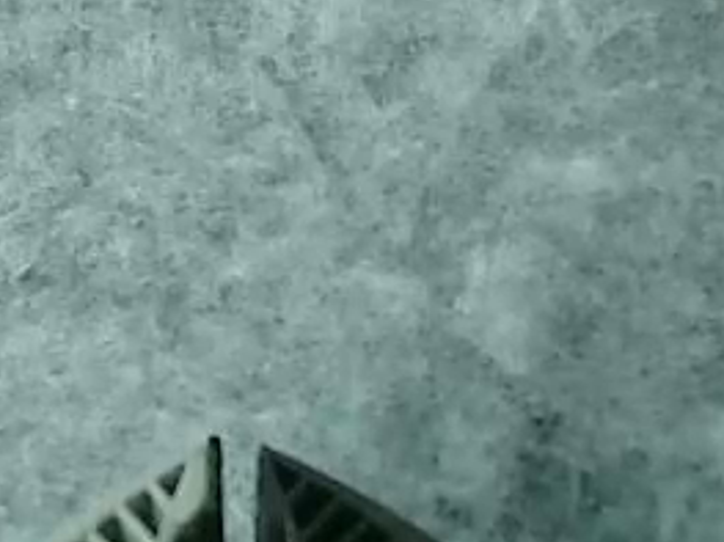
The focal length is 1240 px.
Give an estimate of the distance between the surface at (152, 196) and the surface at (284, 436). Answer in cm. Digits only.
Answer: 4
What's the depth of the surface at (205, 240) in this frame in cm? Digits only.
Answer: 17
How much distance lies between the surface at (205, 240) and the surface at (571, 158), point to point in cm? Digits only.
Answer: 5
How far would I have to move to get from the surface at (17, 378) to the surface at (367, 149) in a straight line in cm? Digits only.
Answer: 6
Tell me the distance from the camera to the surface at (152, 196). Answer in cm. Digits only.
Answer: 18
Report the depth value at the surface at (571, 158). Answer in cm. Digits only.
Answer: 17
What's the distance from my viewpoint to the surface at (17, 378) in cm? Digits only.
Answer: 17
